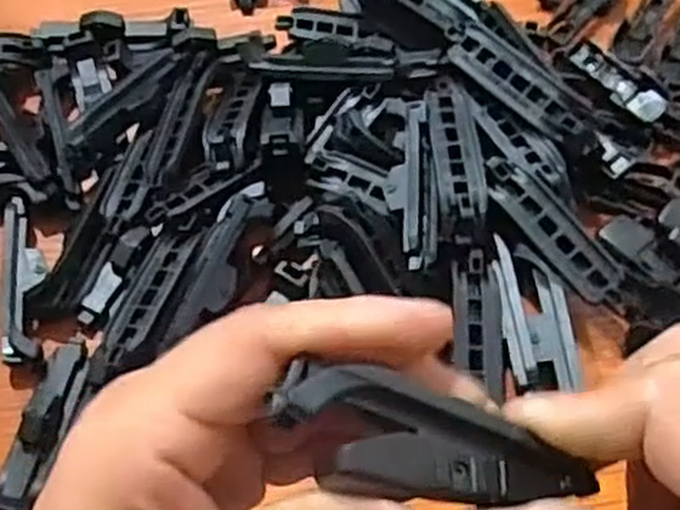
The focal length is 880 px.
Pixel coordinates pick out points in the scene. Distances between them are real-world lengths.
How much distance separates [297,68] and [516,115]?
9.3 cm

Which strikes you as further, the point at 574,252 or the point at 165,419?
the point at 574,252

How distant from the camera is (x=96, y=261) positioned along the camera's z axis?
35.0 cm

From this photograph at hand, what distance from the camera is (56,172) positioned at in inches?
14.19

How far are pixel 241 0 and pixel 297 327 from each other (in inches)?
11.41

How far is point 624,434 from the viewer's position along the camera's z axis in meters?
0.168

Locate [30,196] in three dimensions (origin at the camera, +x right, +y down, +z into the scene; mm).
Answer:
(-128, -24, 359)

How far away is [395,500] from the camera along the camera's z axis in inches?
6.74

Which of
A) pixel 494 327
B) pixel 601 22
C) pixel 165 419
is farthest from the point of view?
pixel 601 22

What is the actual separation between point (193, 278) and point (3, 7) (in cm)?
19.1

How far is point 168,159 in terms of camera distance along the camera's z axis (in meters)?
0.354

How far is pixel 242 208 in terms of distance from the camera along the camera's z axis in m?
0.337

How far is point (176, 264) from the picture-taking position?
333 mm

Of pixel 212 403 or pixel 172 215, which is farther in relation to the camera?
pixel 172 215

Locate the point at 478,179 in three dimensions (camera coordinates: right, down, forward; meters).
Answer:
(0.052, -0.028, 0.339)

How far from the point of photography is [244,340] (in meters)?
0.176

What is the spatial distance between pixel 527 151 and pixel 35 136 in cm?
20.4

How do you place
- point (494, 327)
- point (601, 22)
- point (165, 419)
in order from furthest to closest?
point (601, 22), point (494, 327), point (165, 419)

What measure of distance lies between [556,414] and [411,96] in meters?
0.225

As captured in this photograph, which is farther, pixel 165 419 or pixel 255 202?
pixel 255 202

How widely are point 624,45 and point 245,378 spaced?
0.304 m

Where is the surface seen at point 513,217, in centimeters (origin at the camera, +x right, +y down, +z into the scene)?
(6.5, -1.4, 33.7)

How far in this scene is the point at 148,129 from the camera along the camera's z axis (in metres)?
0.369
